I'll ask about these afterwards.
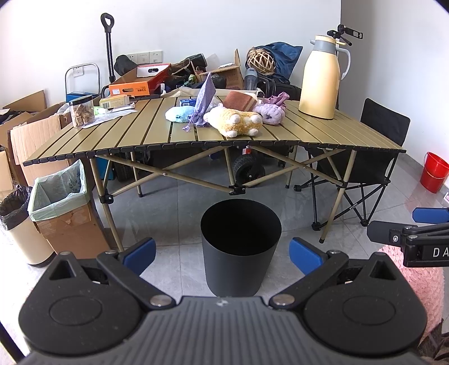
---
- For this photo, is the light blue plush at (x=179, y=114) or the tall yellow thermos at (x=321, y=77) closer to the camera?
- Comparing the light blue plush at (x=179, y=114) and the tall yellow thermos at (x=321, y=77), the smaller distance from the camera belongs to the light blue plush.
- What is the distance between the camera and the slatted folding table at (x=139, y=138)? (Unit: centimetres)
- The slatted folding table at (x=139, y=138) has a depth from the camera of 45.2 centimetres.
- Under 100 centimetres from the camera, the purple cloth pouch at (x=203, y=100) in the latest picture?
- yes
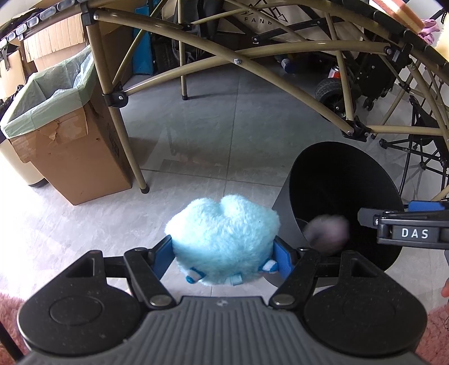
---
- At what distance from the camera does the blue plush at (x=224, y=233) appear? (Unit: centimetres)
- The range from the camera to the blue plush at (x=224, y=233) is 12.5 centimetres.
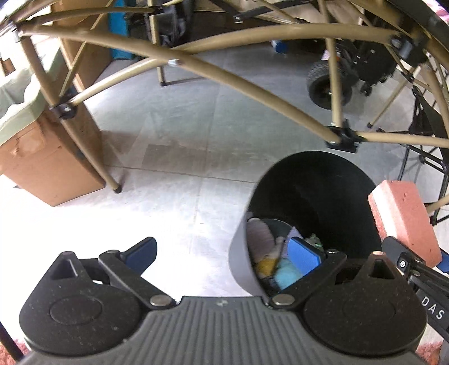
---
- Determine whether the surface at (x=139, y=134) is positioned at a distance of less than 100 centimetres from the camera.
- yes
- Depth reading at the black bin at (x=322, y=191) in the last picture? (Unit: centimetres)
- In camera coordinates, the black bin at (x=322, y=191) in the last picture has a depth of 34.2 centimetres.
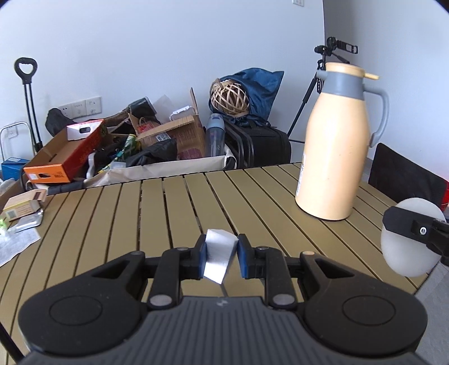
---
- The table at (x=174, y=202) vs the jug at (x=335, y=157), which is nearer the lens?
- Looking at the table at (x=174, y=202) and the jug at (x=335, y=157), the camera sits closer to the jug.
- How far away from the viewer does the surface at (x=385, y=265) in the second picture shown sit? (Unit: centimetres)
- The surface at (x=385, y=265) in the second picture shown is at a depth of 21.2 centimetres.
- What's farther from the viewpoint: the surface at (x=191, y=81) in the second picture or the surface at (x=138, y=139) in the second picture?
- Of the pair the surface at (x=191, y=81) in the second picture and the surface at (x=138, y=139) in the second picture, the one farther out is the surface at (x=191, y=81) in the second picture.
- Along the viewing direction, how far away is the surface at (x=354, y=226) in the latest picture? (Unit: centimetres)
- The range from the camera to the surface at (x=354, y=226) in the latest picture is 38.0 centimetres.
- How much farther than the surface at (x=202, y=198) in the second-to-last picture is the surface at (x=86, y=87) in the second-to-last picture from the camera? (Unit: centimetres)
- With the surface at (x=202, y=198) in the second-to-last picture set to zero depth, the surface at (x=86, y=87) in the second-to-last picture sits at 13.1 centimetres.
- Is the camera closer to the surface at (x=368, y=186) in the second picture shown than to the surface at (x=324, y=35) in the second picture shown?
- yes
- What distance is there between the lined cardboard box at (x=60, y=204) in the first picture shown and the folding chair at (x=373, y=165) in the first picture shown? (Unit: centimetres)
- Taking depth into account, the lined cardboard box at (x=60, y=204) in the first picture shown and the folding chair at (x=373, y=165) in the first picture shown are 122.8 centimetres apart.
